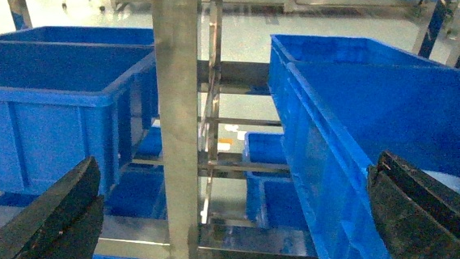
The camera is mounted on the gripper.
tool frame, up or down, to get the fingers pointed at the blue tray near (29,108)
down
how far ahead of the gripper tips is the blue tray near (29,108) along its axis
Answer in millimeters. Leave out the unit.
291
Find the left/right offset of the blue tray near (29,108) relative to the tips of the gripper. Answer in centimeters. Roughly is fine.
left: 24
